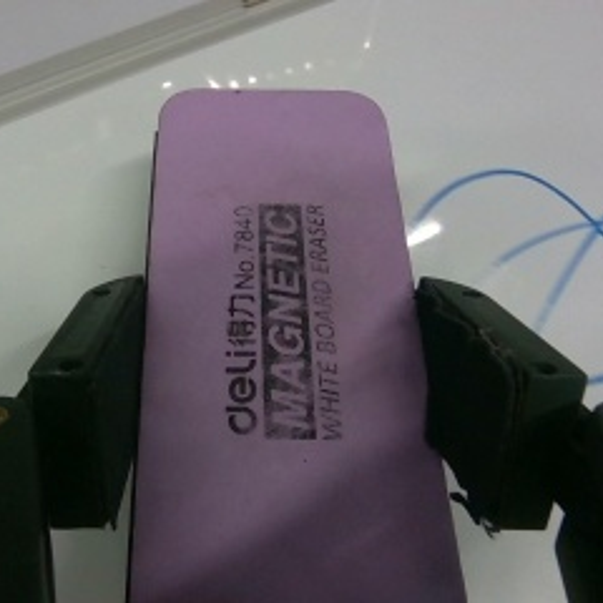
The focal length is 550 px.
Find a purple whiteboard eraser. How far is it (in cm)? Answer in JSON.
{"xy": [292, 508], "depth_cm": 7.8}
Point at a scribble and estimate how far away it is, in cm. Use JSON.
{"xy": [594, 227], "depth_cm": 14.0}
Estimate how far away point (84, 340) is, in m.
0.074
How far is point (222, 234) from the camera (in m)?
0.095
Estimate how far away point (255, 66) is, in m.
0.164
